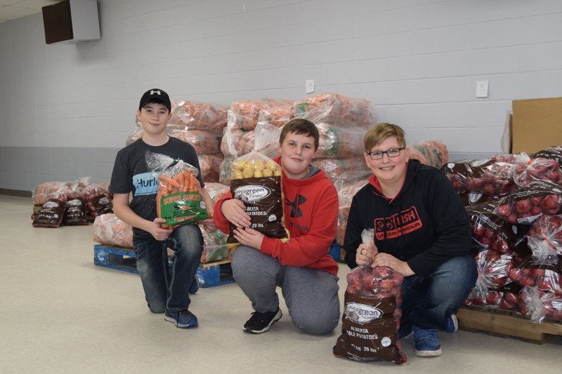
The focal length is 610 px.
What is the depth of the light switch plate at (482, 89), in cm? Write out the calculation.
Edge pixels: (481, 80), (481, 98)
Actual span ≈ 14.5 cm
Span in pixels = 98 - 80 = 18 px
Distance = focal length * actual span / span in pixels = 610 * 14.5 / 18 = 491.4 cm
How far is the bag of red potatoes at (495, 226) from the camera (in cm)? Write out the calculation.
Edge pixels: (470, 227), (528, 228)
Actual span ≈ 26.8 cm
Span in pixels = sqrt((528 - 470)^2 + (228 - 227)^2) = 58 px
Distance = focal length * actual span / span in pixels = 610 * 26.8 / 58 = 281.9 cm
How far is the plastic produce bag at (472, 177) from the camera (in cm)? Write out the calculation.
Edge pixels: (440, 169), (513, 169)
Actual span ≈ 37.2 cm
Span in pixels = 513 - 440 = 73 px
Distance = focal length * actual span / span in pixels = 610 * 37.2 / 73 = 310.8 cm
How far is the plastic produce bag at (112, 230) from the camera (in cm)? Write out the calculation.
Edge pixels: (92, 230), (132, 230)
Actual span ≈ 29.7 cm
Span in pixels = 132 - 92 = 40 px
Distance = focal length * actual span / span in pixels = 610 * 29.7 / 40 = 452.9 cm
